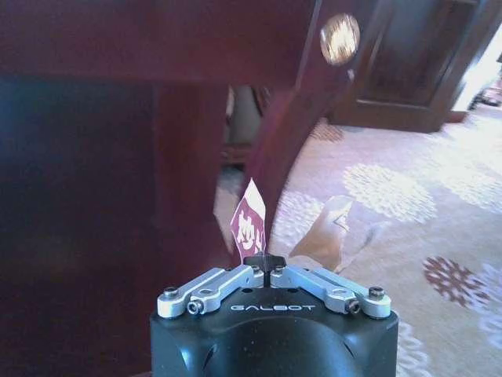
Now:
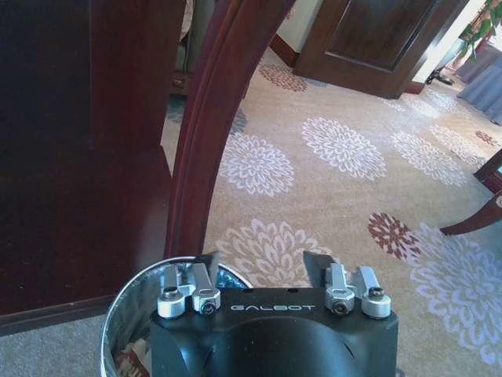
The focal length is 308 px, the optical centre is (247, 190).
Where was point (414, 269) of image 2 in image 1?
[483, 317]
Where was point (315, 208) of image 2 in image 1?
[365, 259]
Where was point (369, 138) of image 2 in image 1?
[413, 178]
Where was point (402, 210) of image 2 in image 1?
[461, 252]
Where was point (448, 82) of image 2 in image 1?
[494, 104]
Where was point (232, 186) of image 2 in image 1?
[282, 245]
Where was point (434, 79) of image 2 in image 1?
[478, 104]
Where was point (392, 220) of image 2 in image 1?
[450, 264]
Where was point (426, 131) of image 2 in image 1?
[475, 161]
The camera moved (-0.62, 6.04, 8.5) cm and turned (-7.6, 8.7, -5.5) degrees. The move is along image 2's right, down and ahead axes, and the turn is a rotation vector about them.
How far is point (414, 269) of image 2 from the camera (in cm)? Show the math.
Same point in image 1: (483, 317)
Lens distortion: small
Without the rotation = (483, 317) rotated by (7.6, -8.7, 5.5) degrees = (399, 279)
Parallax in x = 399 - 414 = -15 px
Pixels from centre = 399 - 247 = 152 px
Depth = (focal length · move right - pixels from centre · move ahead) / parallax = (308 · (-0.62) - 152 · 8.5) / (-15) = (-190.96 - 1292) / (-15) = -1482.96 / (-15) = 98.9 cm
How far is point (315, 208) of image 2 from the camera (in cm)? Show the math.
Same point in image 1: (365, 259)
Lens distortion: small
Without the rotation = (365, 259) rotated by (7.6, -8.7, 5.5) degrees = (307, 223)
Parallax in y = 223 - 208 = 15 px
Pixels from centre = 223 - 190 = 33 px
Depth = (focal length · move down - pixels from centre · move ahead) / parallax = (308 · 6.04 - 33 · 8.5) / 15 = (1860.32 - 280.5) / 15 = 1579.82 / 15 = 105.3 cm
